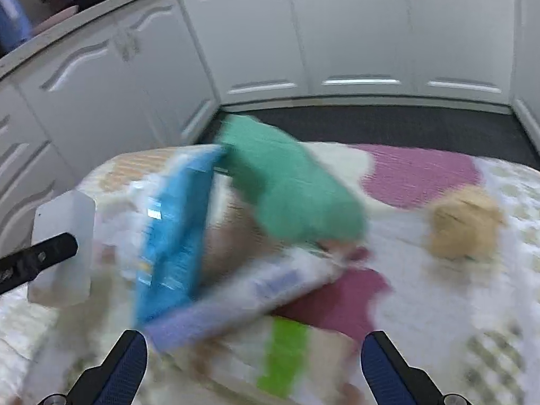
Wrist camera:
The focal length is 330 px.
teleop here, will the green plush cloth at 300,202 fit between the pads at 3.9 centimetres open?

No

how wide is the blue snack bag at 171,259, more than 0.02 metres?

Yes

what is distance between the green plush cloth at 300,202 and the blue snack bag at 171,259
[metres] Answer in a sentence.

Measured point to point, the green plush cloth at 300,202 and the blue snack bag at 171,259 are 0.09 metres apart.

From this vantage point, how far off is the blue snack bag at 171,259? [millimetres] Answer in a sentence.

The blue snack bag at 171,259 has a depth from the camera of 186 millimetres.

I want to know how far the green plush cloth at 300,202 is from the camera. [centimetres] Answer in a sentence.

Measured from the camera, the green plush cloth at 300,202 is 20 centimetres away.

